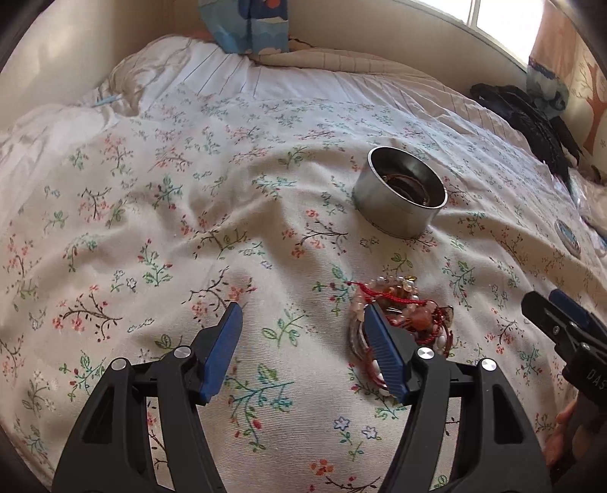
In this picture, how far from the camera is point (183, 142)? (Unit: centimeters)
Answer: Around 25.5cm.
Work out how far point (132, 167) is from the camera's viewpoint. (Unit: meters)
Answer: Around 0.241m.
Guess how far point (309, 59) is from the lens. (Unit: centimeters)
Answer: Around 62.5cm.
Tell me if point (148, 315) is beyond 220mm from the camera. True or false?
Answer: False.
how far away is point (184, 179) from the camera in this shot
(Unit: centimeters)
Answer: Around 23.6cm.
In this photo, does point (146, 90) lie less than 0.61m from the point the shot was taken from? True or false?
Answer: True.
